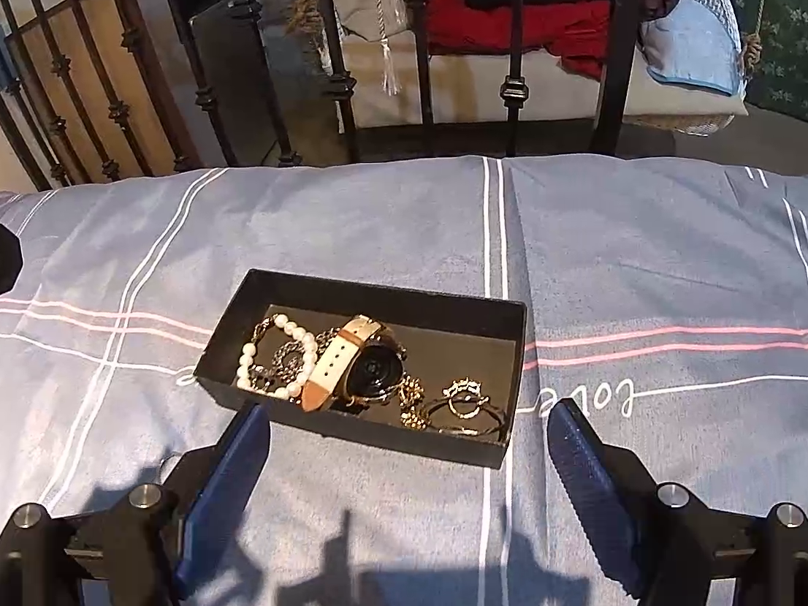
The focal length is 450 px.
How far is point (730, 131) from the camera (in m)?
1.269
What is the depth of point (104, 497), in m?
0.236
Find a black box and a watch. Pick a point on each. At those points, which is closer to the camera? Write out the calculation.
Black box: at (449, 335), depth: about 30.7 cm
Watch: at (332, 365), depth: about 24.1 cm
Comparison: 24.1 < 30.7
Closer to the camera: watch
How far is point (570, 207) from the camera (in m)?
0.356
